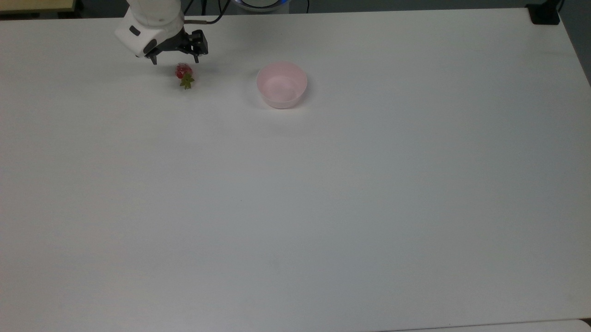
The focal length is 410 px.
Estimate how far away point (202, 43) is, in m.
0.86
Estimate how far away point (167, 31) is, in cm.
75.0
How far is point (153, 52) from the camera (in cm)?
86.8
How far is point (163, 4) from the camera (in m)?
0.68
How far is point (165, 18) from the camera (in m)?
0.72
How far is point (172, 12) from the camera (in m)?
0.72
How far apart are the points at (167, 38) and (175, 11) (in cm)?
7.6
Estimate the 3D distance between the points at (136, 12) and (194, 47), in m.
0.21
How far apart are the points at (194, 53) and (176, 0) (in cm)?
19.2
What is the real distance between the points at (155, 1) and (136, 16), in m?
0.08
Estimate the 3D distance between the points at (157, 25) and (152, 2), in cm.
6.8
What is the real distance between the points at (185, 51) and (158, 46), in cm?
7.7
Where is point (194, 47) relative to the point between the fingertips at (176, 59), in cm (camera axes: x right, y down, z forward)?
5.2, -1.6, -3.9
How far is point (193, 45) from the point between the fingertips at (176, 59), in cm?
6.7
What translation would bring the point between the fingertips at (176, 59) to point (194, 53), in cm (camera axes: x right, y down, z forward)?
5.2, -0.3, -4.4
